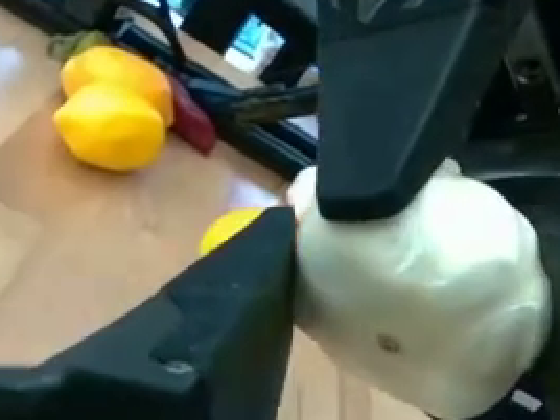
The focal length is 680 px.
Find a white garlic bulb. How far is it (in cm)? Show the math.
Location: (423, 285)
Opposite edges: (297, 297), (548, 286)
Span in the image = sqrt((548 - 297)^2 + (297 - 286)^2) = 251 px
Actual span ≈ 3.4 cm
Depth = focal length * actual span / span in the image = 680 * 3.4 / 251 = 9.2 cm
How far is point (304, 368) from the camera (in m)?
0.391
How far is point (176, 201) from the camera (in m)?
0.449
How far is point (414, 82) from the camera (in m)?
0.098
